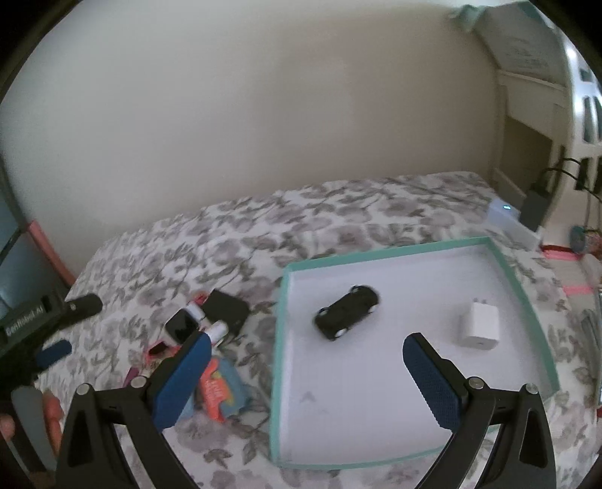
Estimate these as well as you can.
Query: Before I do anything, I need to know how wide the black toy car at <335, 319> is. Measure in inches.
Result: around 1.2 in
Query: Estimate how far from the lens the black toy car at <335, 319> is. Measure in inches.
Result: around 9.0 in
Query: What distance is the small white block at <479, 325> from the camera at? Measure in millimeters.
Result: around 176 mm
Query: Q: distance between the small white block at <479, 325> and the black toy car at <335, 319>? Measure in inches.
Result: around 6.0 in
